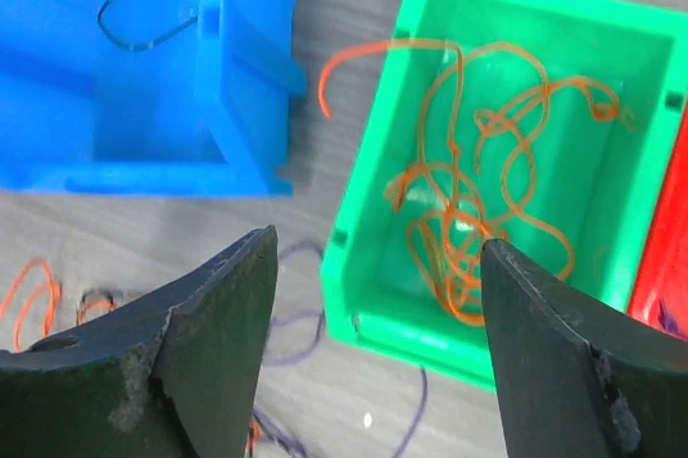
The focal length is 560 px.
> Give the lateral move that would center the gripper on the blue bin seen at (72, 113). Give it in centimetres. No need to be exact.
18 centimetres left.
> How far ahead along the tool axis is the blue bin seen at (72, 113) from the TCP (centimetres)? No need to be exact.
16 centimetres.
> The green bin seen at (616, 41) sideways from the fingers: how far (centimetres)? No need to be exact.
10 centimetres right.
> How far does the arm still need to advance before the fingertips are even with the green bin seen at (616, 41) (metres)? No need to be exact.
0.12 metres.
